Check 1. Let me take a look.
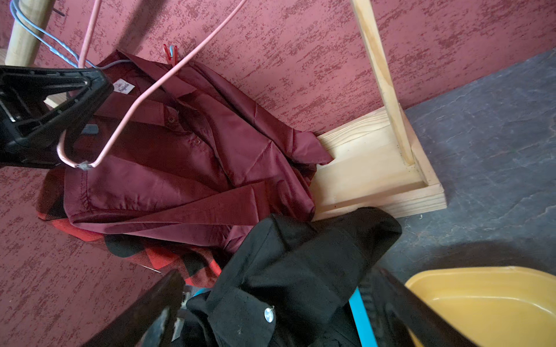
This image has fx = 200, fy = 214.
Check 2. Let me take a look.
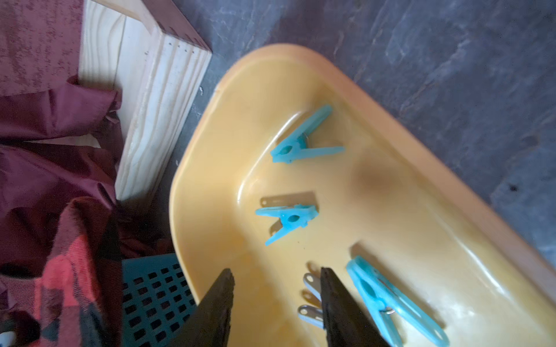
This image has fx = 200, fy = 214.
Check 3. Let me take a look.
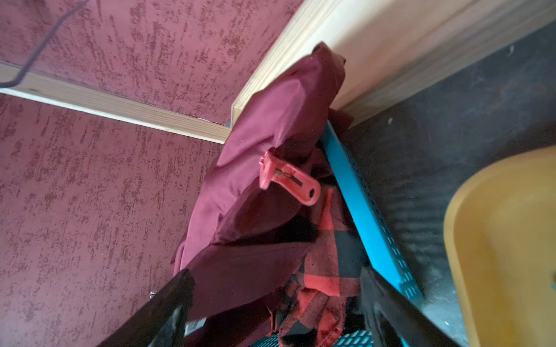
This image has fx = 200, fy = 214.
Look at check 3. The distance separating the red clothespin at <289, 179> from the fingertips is 57mm.
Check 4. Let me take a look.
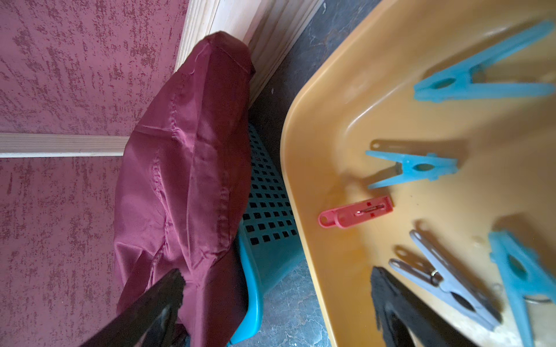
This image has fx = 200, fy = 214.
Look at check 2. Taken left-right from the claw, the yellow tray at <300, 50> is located 10mm right.
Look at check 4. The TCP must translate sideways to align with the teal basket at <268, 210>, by 8mm left.
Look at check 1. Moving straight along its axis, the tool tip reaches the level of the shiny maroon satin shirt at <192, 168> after 281mm.
